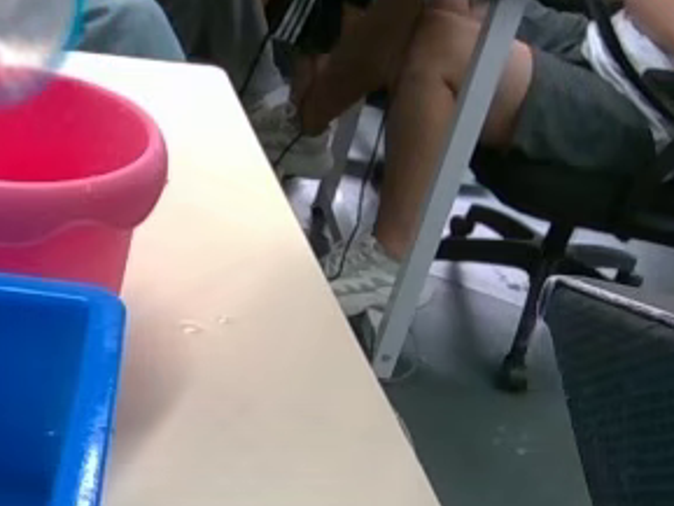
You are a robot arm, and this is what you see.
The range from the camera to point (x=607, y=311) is 9.3 centimeters.
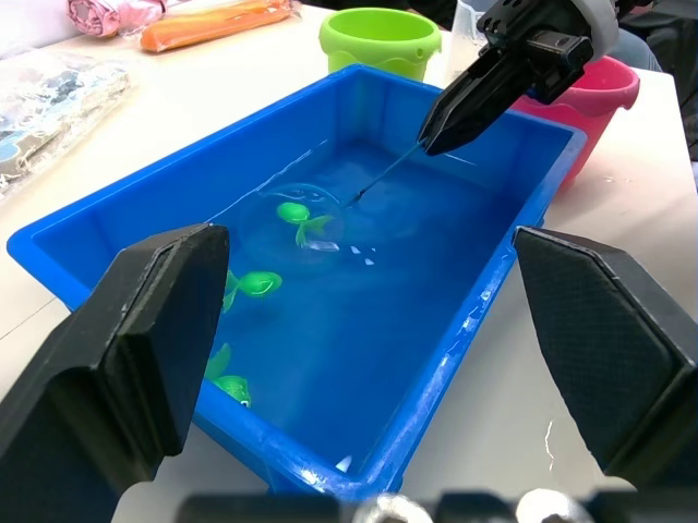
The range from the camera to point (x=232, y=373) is 21.8 centimeters.
